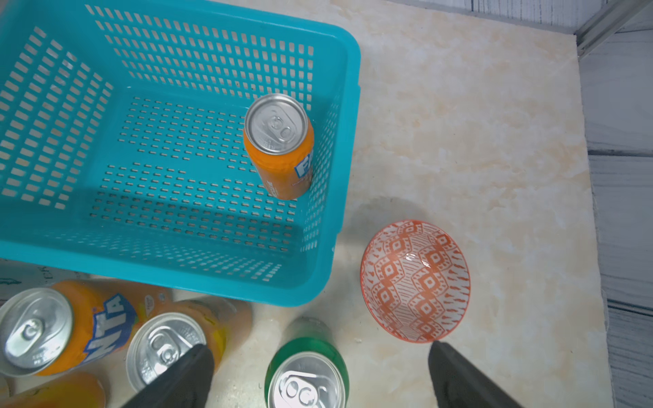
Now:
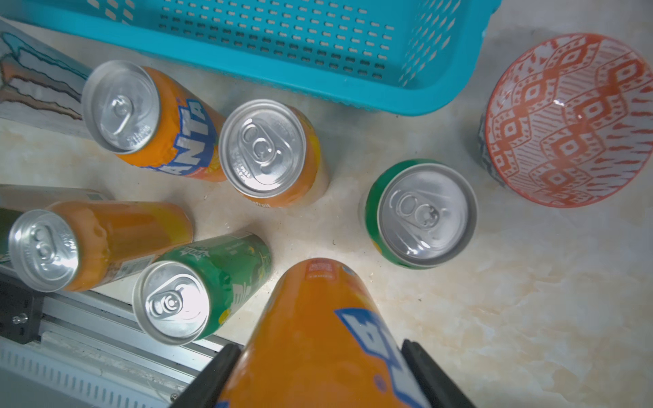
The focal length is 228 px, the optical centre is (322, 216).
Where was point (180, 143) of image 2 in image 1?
[91, 346]
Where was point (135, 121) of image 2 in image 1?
[44, 341]
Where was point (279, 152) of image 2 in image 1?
[182, 354]
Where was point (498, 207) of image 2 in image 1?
hidden
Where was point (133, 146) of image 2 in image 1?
[39, 363]
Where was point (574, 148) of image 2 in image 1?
[431, 283]
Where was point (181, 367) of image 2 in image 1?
out of view
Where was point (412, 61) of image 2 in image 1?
[307, 233]
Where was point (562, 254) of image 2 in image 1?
hidden
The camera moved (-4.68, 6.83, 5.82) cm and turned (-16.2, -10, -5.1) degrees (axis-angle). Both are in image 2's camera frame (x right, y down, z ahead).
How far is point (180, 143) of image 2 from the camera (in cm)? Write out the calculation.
In image 1: (91, 346)
Lens distortion: small, but non-square pixels can throw off triangulation
Depth ~ 15.6 cm
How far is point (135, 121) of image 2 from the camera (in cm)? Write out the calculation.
In image 1: (44, 341)
Lens distortion: small, but non-square pixels can throw off triangulation
Depth ~ 14.4 cm
